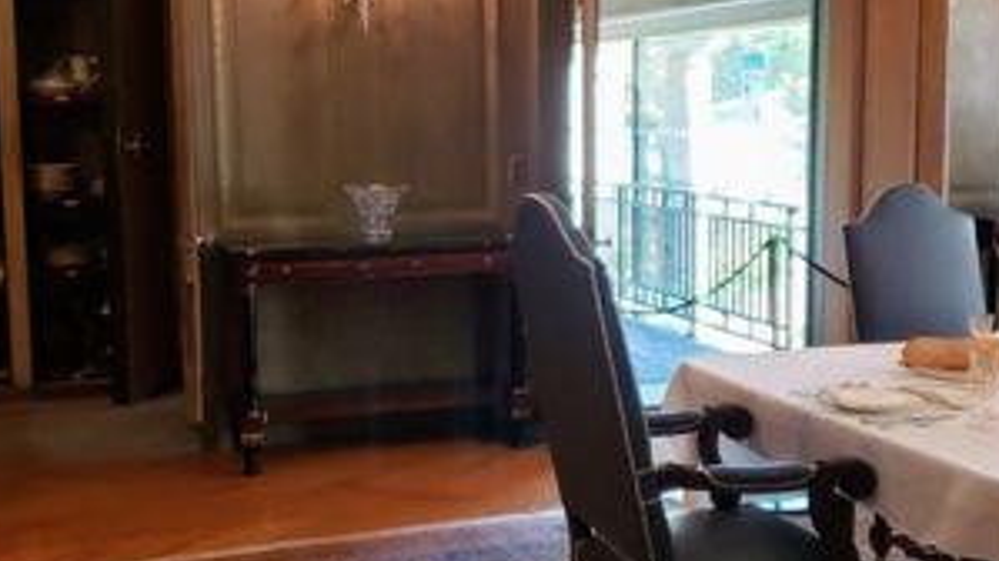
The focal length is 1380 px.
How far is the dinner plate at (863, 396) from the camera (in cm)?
289.0
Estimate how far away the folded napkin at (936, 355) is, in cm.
320.7
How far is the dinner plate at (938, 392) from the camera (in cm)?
296.7
